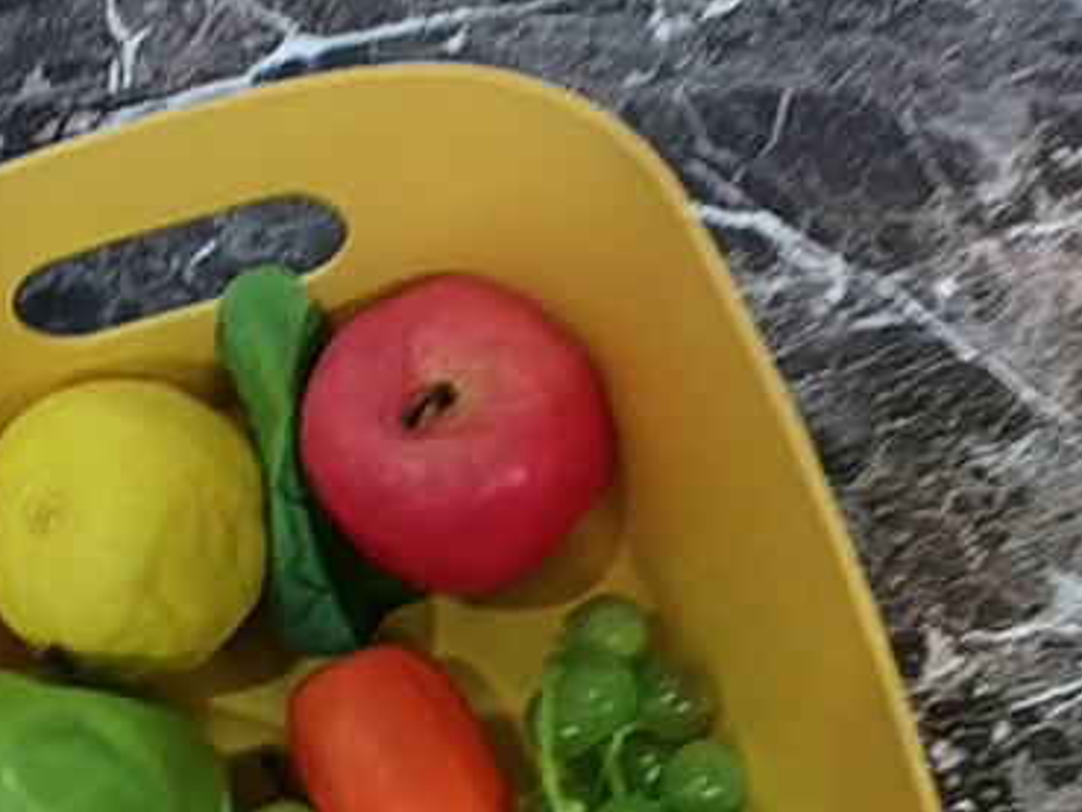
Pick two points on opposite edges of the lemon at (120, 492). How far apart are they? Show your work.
Real size ≈ 6.8 cm
Edges: (120, 379), (120, 675)
Size in pixels = 675 - 379 = 296 px
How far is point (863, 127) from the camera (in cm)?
32.5
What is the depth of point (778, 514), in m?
0.172
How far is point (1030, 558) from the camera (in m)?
0.277
